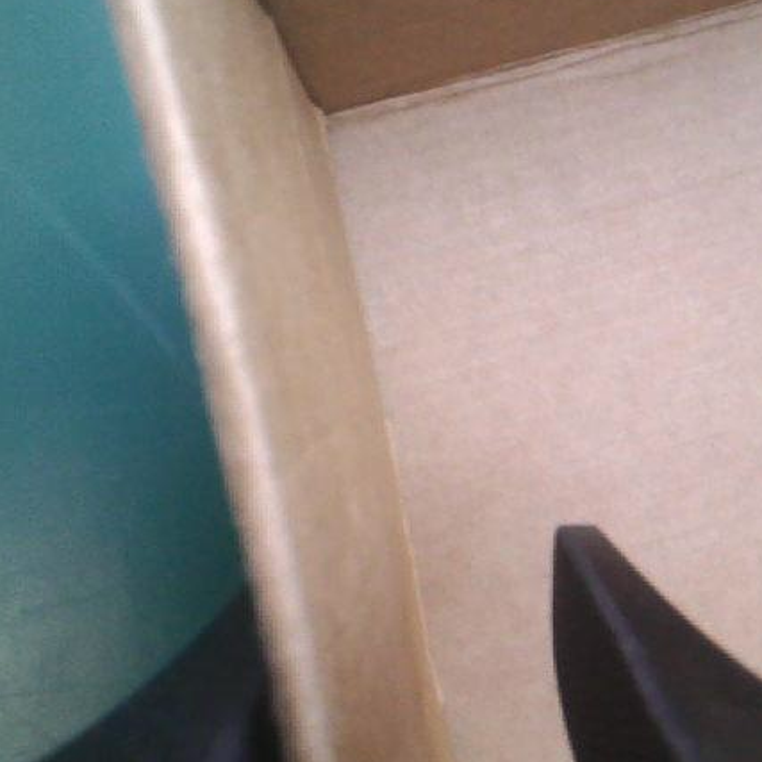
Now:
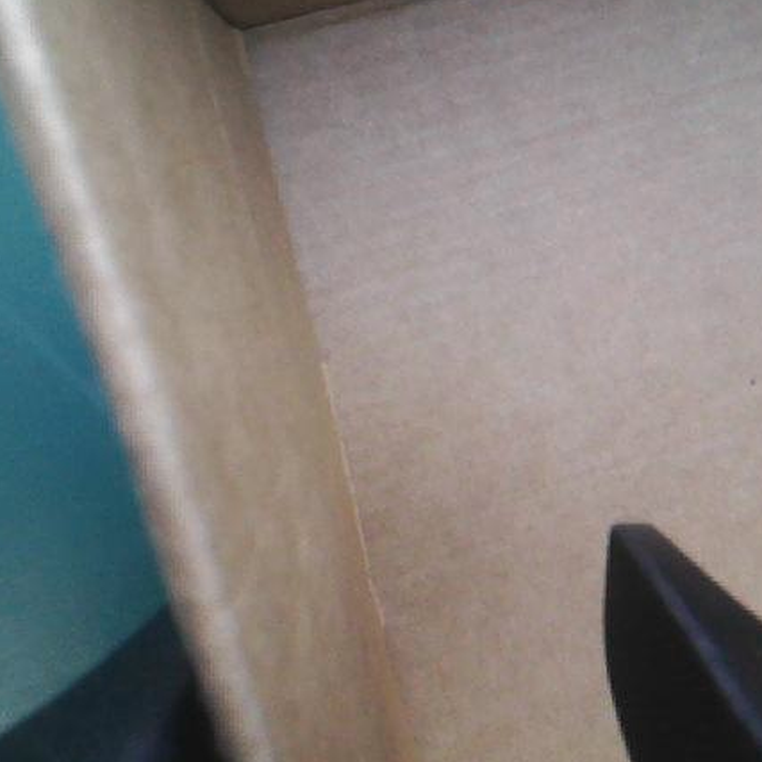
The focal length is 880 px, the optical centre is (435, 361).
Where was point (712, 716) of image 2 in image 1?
on the gripper
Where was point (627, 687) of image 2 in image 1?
on the gripper
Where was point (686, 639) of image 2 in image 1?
on the gripper
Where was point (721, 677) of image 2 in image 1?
on the gripper
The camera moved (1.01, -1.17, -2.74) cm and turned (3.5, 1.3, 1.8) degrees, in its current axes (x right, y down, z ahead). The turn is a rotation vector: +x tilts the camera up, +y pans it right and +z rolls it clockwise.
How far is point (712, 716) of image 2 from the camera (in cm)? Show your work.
Match in image 1: it moves with the camera, so can't triangulate
Depth by eye ≈ 8.0 cm
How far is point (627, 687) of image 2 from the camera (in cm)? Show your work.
Match in image 1: it moves with the camera, so can't triangulate
Depth by eye ≈ 10.9 cm
